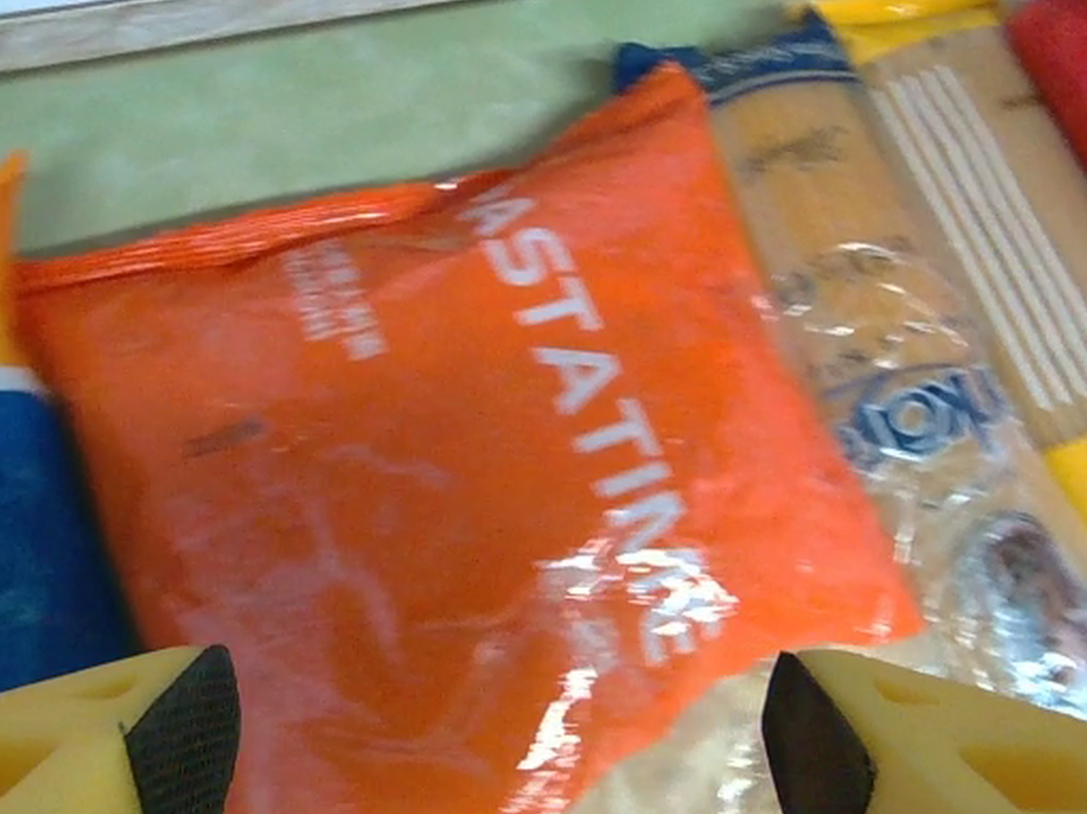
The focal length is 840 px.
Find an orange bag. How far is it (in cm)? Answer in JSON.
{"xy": [468, 451], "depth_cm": 16.8}
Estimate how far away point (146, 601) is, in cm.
15.8
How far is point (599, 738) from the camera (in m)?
0.159
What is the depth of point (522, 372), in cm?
17.6
